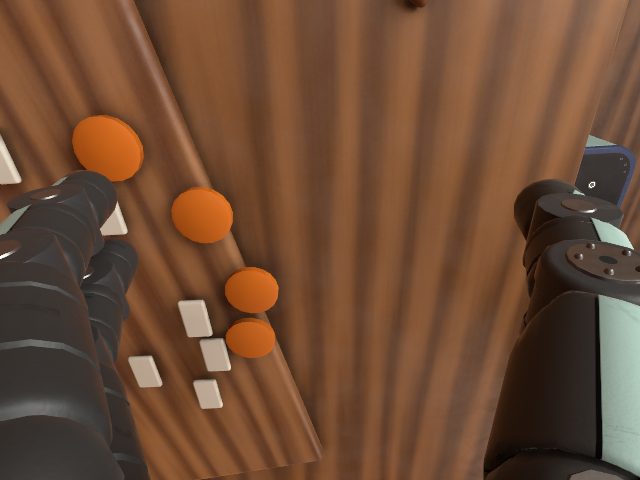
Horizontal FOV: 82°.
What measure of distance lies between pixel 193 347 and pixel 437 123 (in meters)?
0.327

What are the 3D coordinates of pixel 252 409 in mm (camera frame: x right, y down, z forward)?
(-82, 205, 446)

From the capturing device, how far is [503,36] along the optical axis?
271mm

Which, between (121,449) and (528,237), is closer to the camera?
(121,449)

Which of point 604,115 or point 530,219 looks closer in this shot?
point 530,219

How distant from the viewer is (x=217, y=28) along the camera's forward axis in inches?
10.52

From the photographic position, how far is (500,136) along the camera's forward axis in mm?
307

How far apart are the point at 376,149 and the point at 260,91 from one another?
105 mm

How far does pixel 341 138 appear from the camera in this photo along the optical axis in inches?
12.07

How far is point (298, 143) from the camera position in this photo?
30.8 cm

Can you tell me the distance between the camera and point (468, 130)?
304mm

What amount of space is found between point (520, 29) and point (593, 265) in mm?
258

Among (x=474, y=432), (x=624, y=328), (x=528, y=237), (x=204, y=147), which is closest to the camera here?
(x=624, y=328)

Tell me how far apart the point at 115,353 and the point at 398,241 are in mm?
280

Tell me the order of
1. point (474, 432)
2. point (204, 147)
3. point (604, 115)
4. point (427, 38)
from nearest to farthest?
point (427, 38) → point (204, 147) → point (474, 432) → point (604, 115)

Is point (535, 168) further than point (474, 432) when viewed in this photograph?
No

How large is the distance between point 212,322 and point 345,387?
0.188 m

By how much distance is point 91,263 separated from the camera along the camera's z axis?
0.139m

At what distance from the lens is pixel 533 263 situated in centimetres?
10.9

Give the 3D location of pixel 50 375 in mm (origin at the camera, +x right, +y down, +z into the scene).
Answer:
(-39, 20, 53)

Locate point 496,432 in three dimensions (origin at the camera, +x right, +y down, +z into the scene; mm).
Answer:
(30, 33, 63)

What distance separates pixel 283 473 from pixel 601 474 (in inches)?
23.38

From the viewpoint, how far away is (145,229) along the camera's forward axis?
1.071 ft
